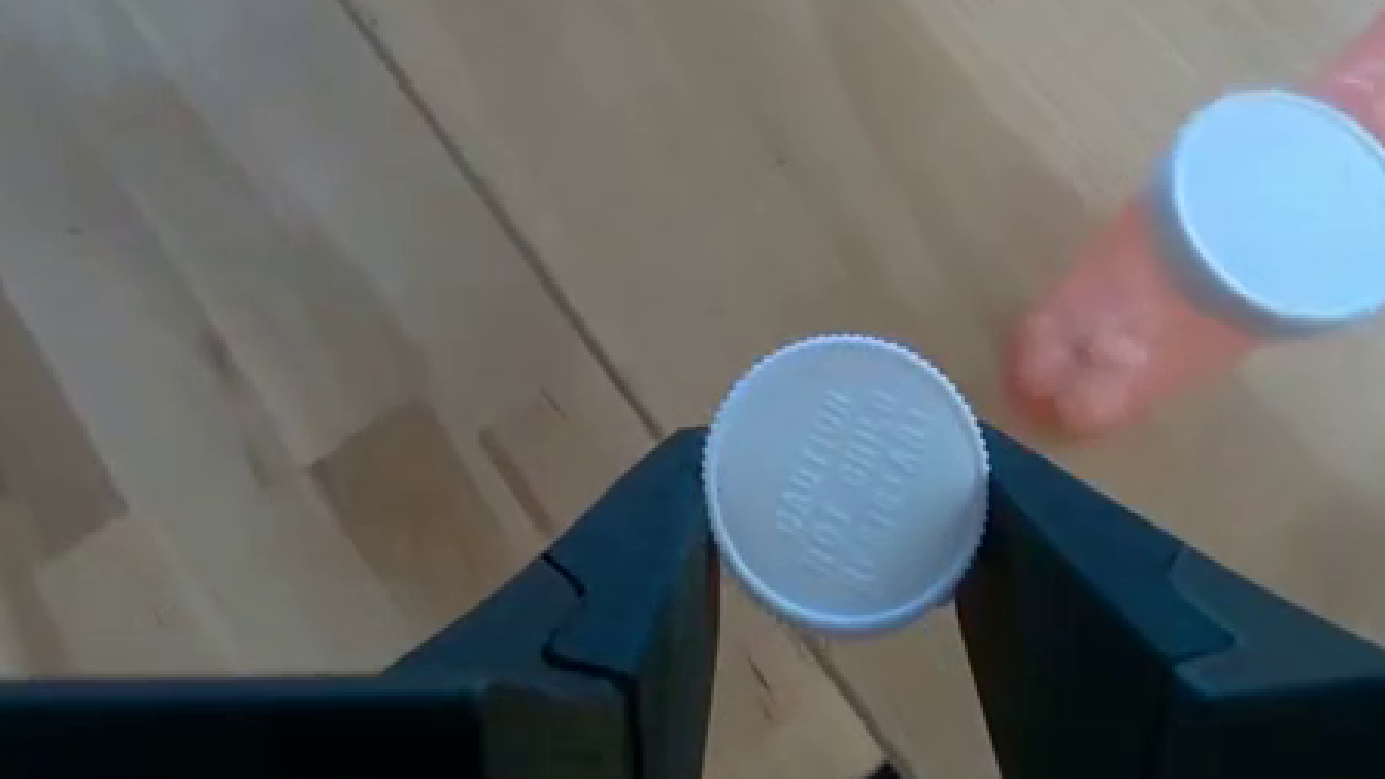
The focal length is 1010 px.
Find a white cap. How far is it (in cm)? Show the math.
Pixel: (845, 452)
Opposite edges: (845, 335), (845, 632)
Apparent span = 632 - 335 = 297 px
Real span: about 2.5 cm
Distance = focal length * real span / apparent span = 1010 * 2.5 / 297 = 8.5 cm
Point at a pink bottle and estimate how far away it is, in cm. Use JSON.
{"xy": [1210, 276], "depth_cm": 10.1}
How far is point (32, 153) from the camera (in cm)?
31.5
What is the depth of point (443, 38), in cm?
17.2
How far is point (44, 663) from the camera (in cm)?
26.6
